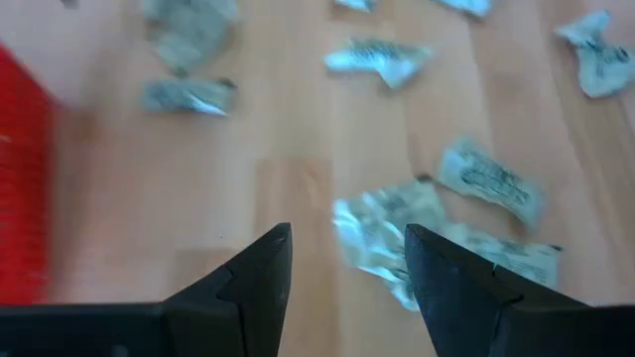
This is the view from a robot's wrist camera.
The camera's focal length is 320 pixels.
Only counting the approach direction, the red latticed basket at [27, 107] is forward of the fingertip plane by 8 cm.
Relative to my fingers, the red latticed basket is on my left.
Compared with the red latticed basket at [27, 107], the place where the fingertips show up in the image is lower.
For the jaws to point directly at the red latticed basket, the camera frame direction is up.
